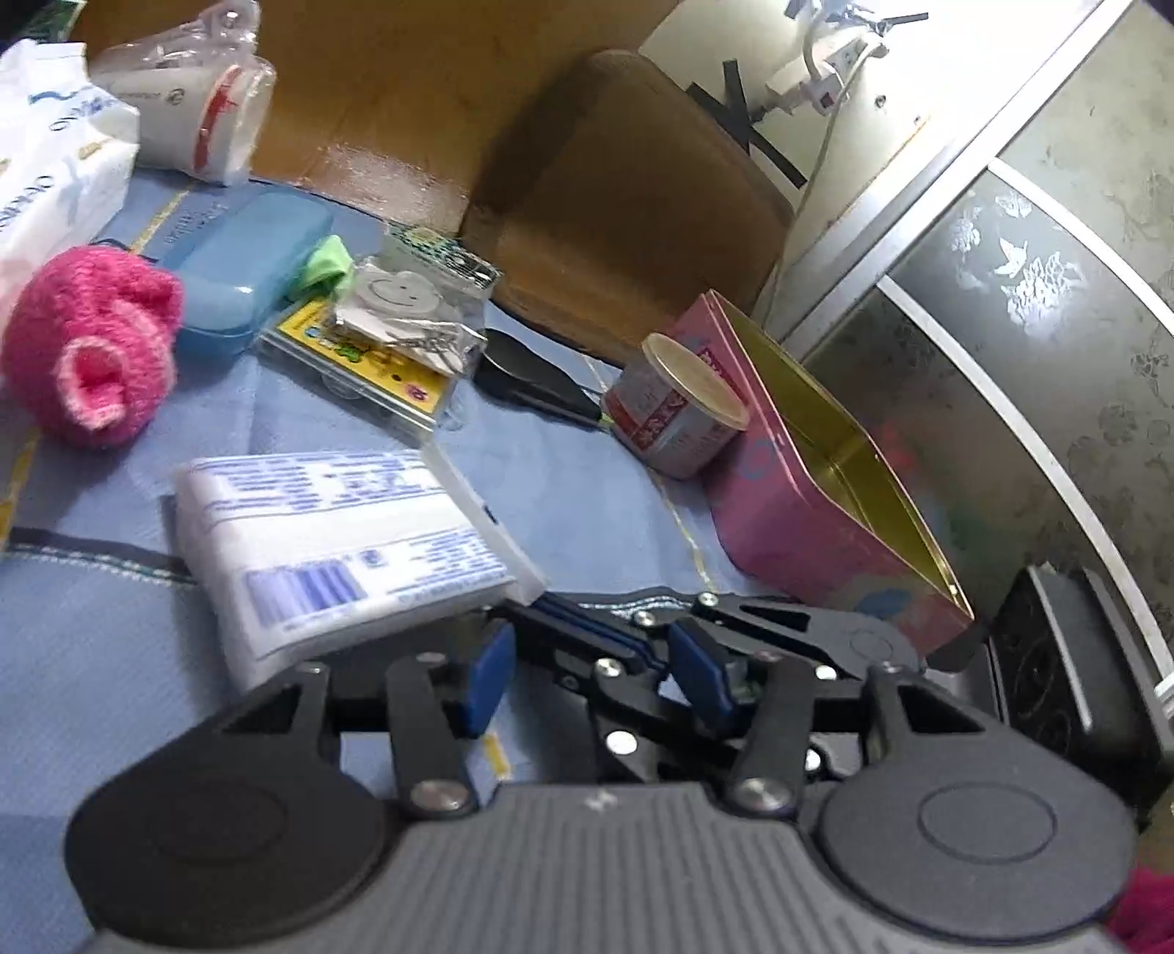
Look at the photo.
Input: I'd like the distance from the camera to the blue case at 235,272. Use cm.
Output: I'd say 15.5 cm.
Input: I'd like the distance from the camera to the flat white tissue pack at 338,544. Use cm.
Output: I'd say 13.0 cm.
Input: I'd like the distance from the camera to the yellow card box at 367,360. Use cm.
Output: I'd say 20.4 cm.
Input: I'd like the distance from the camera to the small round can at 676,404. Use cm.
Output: I'd say 29.9 cm.
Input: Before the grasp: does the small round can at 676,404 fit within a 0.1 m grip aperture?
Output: yep
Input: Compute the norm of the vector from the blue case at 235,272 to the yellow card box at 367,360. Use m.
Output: About 0.068 m.
